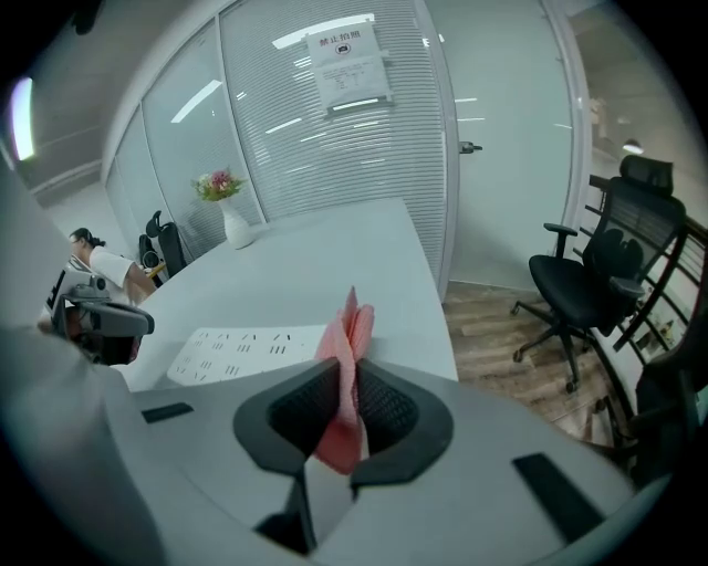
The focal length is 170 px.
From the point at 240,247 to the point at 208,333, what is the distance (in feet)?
1.72

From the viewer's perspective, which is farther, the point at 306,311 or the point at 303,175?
the point at 303,175

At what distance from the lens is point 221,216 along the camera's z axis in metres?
1.07

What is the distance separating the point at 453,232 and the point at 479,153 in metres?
0.53

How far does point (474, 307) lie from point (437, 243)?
646 mm

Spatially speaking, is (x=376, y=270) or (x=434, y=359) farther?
(x=376, y=270)

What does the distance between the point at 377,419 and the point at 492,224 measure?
135.0 cm

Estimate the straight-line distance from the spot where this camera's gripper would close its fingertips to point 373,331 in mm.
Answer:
77

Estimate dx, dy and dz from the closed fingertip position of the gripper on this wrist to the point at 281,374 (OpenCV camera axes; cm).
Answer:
(-2.9, -0.1, -2.8)

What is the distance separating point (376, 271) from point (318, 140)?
853 mm

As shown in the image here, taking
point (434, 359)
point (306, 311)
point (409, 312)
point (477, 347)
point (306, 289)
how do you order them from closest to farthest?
point (434, 359) → point (409, 312) → point (306, 311) → point (306, 289) → point (477, 347)

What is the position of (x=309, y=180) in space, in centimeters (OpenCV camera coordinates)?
(-22.4, -53.8, 84.0)

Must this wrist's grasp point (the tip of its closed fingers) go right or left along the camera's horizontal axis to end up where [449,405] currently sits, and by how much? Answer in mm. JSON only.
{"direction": "right", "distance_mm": 45}

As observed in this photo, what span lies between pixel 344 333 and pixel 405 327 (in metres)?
0.09

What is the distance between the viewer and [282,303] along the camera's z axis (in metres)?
0.25

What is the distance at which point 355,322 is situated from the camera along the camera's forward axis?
0.11 meters

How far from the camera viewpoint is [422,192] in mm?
781

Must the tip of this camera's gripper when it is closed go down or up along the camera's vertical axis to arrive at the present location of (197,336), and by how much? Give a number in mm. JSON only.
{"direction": "down", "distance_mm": 28}

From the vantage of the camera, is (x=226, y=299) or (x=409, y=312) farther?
(x=226, y=299)

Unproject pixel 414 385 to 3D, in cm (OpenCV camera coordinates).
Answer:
(3.1, 5.1, 6.9)

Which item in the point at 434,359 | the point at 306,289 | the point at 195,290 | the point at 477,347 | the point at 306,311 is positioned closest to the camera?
the point at 434,359

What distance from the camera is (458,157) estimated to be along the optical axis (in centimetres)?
64.1

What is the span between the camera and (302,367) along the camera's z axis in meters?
0.09

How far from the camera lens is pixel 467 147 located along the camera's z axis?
2.332 feet

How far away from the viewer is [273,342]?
152 millimetres

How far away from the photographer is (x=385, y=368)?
0.09 meters

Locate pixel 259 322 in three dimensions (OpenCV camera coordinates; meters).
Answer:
(-0.130, 0.065, 0.221)
